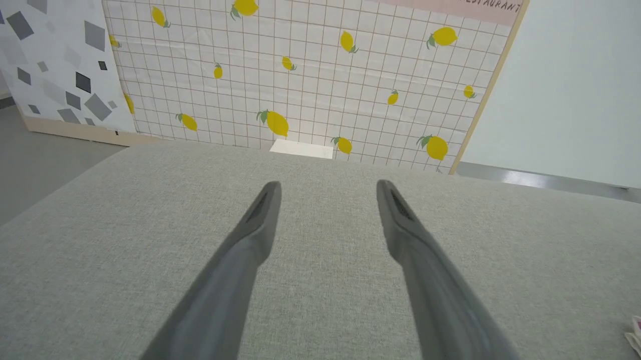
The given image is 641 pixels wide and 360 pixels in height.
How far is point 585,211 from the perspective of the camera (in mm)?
351

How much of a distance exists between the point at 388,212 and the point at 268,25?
0.79 meters

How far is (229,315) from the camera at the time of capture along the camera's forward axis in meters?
0.06

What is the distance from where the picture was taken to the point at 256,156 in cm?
37.8

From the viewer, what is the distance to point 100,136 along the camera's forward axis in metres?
0.97

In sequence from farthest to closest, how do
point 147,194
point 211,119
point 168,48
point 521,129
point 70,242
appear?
point 521,129 > point 211,119 > point 168,48 > point 147,194 > point 70,242

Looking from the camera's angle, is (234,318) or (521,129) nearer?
(234,318)

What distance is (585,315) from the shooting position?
0.20 meters

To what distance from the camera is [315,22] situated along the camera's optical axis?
2.307ft

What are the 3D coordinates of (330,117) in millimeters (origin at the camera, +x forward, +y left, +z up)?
(850, -39, 185)

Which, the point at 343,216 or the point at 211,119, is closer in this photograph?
the point at 343,216

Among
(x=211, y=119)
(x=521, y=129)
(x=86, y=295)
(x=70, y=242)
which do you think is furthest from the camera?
(x=521, y=129)

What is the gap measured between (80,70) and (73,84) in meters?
0.07

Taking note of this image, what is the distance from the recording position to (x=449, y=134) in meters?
0.84

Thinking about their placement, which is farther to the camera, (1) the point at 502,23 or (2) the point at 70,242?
(1) the point at 502,23

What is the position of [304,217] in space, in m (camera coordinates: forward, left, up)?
(0.263, 0.015, -0.050)

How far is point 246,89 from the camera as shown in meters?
0.82

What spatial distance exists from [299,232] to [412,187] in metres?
0.19

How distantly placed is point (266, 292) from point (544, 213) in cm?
38.4

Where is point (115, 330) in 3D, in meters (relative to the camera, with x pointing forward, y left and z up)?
(0.155, 0.136, -0.108)

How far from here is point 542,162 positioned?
1060 millimetres

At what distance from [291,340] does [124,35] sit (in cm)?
100.9

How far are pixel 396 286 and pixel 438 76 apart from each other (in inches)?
29.15
